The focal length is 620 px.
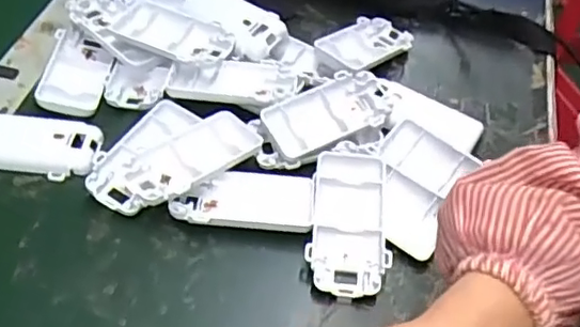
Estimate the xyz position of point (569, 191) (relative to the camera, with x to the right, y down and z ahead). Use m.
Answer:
(0.129, 0.013, 0.287)

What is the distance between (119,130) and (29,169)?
0.236ft

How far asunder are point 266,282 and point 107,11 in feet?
0.91

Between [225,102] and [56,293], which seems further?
[225,102]

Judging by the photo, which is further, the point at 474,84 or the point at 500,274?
the point at 474,84

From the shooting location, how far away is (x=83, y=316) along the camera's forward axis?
361 millimetres

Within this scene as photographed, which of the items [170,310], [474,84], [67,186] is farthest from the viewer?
[474,84]

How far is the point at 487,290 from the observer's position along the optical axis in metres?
0.27

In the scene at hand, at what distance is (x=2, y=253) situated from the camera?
38.4 cm

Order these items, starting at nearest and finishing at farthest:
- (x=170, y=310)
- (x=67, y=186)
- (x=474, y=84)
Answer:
1. (x=170, y=310)
2. (x=67, y=186)
3. (x=474, y=84)

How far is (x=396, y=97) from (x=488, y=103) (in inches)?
3.43

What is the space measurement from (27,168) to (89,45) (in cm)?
13.2

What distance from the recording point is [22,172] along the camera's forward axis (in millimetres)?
424

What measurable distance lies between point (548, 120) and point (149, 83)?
0.32 metres

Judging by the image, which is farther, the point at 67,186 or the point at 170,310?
the point at 67,186

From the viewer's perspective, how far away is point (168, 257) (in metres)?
0.39

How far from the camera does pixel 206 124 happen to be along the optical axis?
0.44m

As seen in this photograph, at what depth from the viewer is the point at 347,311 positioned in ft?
1.24

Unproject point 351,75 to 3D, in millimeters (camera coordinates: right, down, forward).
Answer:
(47, -66, 465)

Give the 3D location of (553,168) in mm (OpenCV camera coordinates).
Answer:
(131, 2, 309)

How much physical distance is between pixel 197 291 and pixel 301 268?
0.226 feet

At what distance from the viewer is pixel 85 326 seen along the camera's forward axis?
358 mm

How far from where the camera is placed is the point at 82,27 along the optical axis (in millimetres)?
503
